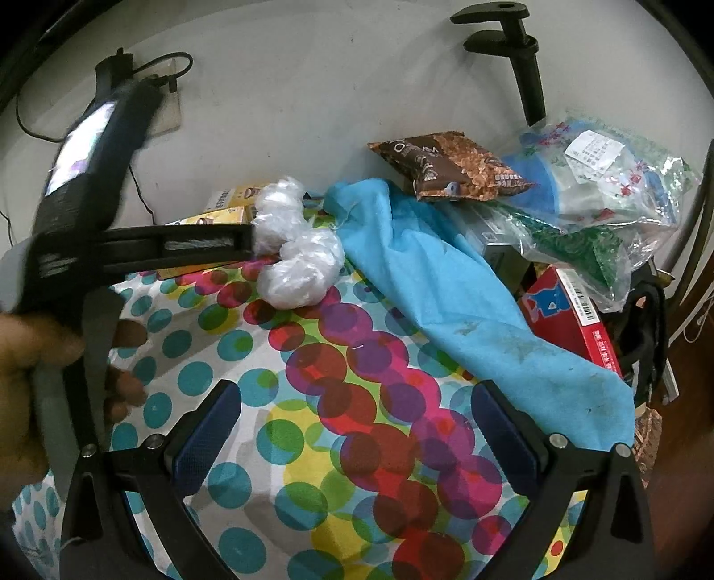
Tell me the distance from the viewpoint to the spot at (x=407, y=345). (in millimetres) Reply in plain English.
The range from the camera to the spot at (x=407, y=345) is 161 millimetres.
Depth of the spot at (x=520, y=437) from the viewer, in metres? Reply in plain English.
The estimated depth of the spot at (x=520, y=437) from the camera is 0.066 metres.
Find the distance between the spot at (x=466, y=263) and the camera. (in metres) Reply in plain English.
From the viewpoint of this photo, the spot at (x=466, y=263) is 0.177 metres away.
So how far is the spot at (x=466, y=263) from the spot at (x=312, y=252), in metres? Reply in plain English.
The spot at (x=312, y=252) lies at a distance from the spot at (x=466, y=263) of about 0.104 metres.
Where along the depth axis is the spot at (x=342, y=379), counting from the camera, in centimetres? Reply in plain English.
The spot at (x=342, y=379) is at a depth of 14.6 centimetres.
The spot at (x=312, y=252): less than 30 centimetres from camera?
yes
